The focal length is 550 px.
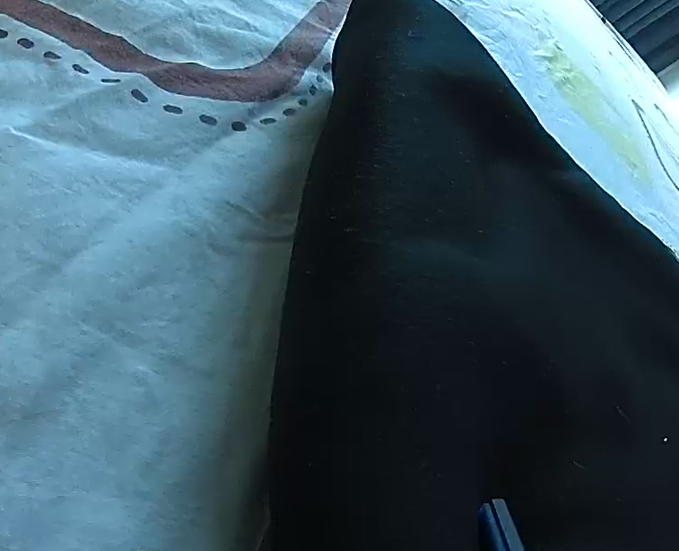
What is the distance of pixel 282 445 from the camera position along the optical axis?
10.0 cm

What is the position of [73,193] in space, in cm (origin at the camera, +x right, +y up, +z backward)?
(-6.5, 2.2, -12.4)

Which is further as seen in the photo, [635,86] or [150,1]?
[635,86]

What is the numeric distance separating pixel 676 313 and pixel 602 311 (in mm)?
70

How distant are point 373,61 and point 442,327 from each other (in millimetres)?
90

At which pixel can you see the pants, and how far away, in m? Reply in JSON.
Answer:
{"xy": [480, 352], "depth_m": 0.118}

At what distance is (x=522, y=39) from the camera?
1.574 ft

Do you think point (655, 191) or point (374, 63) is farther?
point (655, 191)

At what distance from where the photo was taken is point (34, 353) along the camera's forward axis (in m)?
0.10

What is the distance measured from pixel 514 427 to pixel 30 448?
0.334 ft

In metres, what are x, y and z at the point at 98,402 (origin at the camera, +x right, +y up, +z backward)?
(-0.048, -0.023, -0.100)

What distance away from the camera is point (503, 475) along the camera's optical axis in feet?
0.36

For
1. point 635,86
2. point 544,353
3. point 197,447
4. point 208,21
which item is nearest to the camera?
point 197,447

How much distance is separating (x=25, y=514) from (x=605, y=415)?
0.489 feet

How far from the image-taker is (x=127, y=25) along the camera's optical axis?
0.17m

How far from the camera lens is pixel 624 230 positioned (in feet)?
0.68

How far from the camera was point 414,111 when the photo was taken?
15.2 centimetres

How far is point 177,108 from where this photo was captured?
0.529 ft
